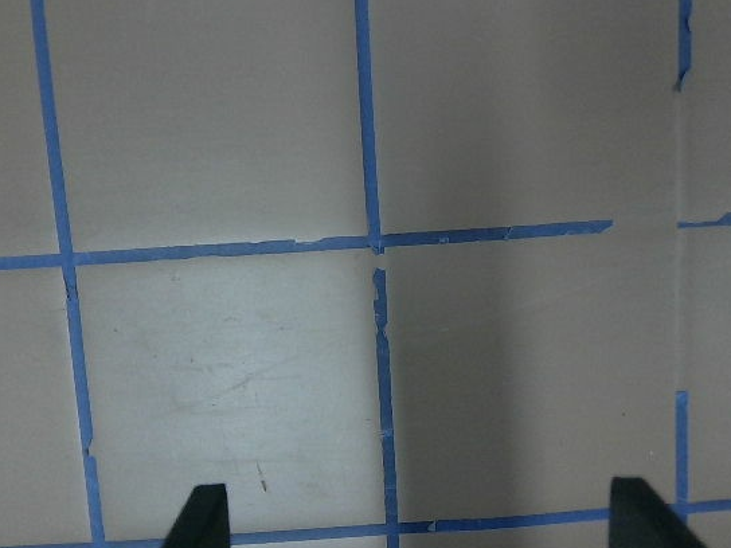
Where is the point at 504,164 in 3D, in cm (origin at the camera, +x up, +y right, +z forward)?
(8.5, 10.8, 48.3)

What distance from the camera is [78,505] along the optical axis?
0.51m

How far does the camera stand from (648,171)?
485 mm

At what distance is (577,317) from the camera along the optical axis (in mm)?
499

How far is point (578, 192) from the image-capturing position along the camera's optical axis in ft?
1.60

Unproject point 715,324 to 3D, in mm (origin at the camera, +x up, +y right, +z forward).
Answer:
(-41, 282, 502)

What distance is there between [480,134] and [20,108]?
1.150 feet

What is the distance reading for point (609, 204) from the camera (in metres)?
0.49

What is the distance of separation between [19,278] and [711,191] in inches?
21.51

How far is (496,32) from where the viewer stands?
0.47 m

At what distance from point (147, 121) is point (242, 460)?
0.28 metres

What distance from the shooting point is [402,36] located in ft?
1.54

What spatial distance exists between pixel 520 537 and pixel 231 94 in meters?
0.43

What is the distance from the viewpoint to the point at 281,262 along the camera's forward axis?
19.27 inches

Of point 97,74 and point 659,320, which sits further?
point 659,320

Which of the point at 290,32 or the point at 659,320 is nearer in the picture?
the point at 290,32

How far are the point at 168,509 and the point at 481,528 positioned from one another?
25.9 centimetres

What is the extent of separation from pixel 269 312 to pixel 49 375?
0.601 feet

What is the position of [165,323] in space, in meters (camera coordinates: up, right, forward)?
(-0.039, -0.158, 0.494)

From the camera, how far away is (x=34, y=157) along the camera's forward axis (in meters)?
0.48
